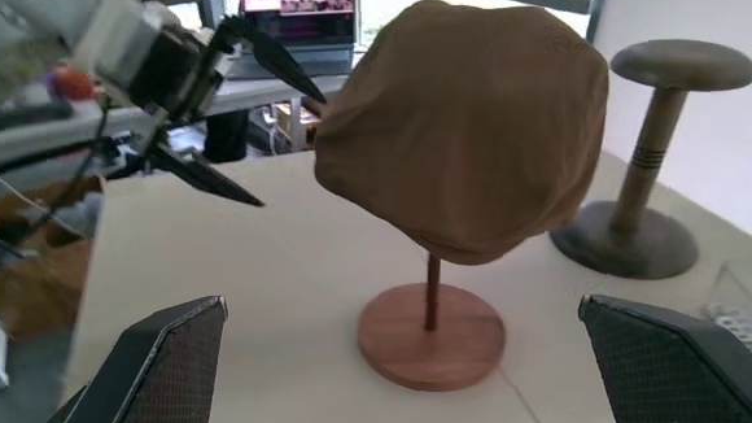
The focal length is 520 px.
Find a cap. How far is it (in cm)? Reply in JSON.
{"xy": [467, 125], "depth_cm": 33.1}
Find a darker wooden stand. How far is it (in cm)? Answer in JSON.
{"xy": [650, 152], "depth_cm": 55.1}
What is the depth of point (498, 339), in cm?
47.3
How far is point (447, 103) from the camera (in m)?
0.332
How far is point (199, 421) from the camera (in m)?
0.086
